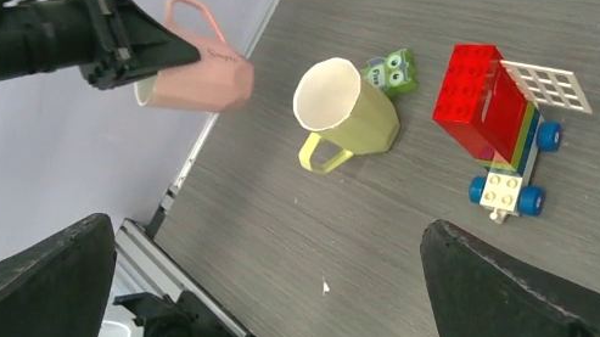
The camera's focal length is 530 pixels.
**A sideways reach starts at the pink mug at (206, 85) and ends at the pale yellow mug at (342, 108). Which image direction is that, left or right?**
Right.

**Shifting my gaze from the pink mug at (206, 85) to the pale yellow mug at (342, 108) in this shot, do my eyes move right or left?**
Right.

